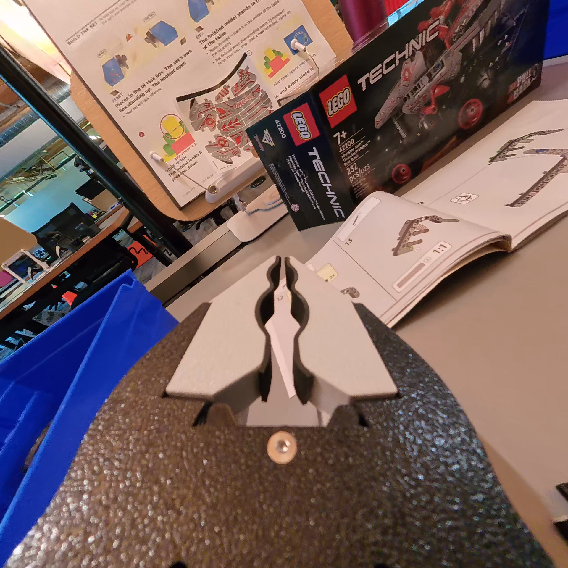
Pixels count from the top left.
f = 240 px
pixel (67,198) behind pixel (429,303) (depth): 432 cm
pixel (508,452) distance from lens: 11 cm
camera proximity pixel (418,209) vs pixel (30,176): pixel (418,209)
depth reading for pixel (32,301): 155 cm
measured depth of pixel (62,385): 30 cm
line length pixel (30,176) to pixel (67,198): 116 cm
